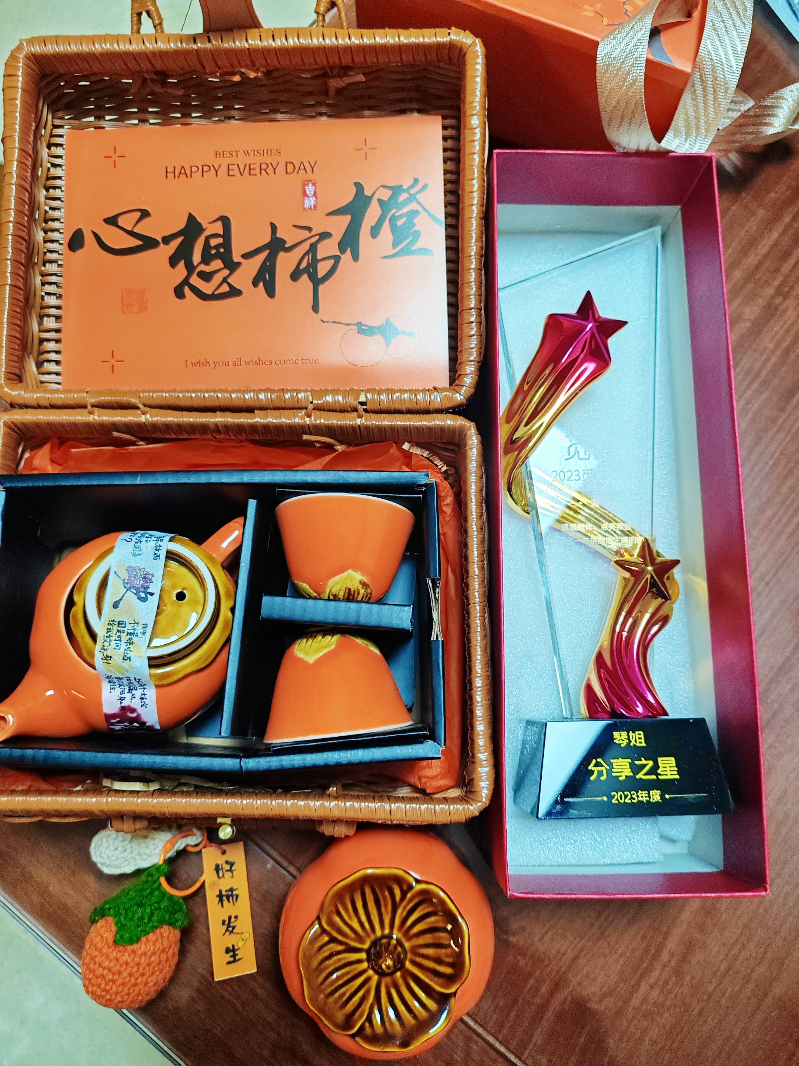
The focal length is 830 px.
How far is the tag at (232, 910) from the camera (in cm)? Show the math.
Edge pixels: (222, 845), (235, 976)
True size ≈ 6.7 cm
Size in pixels = √((235 − 222)² + (976 − 845)²) = 132 px
Depth = focal length × true size / size in pixels = 830 × 6.7 / 132 = 42.1 cm
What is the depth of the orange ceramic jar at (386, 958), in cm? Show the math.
Edge pixels: (386, 827), (386, 1060)
True size ≈ 11.0 cm
Size in pixels = 1060 − 827 = 233 px
Depth = focal length × true size / size in pixels = 830 × 11.0 / 233 = 39.2 cm
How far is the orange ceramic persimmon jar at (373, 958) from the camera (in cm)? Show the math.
Edge pixels: (386, 827), (386, 1060)
True size ≈ 11.0 cm
Size in pixels = 1060 − 827 = 233 px
Depth = focal length × true size / size in pixels = 830 × 11.0 / 233 = 39.2 cm
